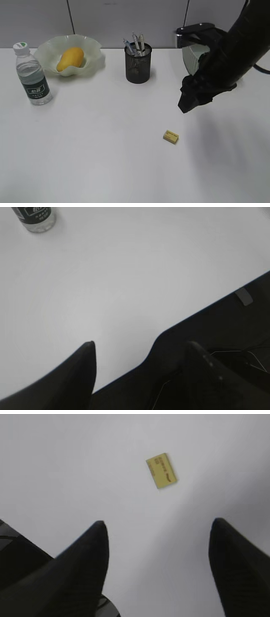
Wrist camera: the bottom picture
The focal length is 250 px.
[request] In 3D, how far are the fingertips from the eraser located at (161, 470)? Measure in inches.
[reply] Around 5.0 inches, I'd say.
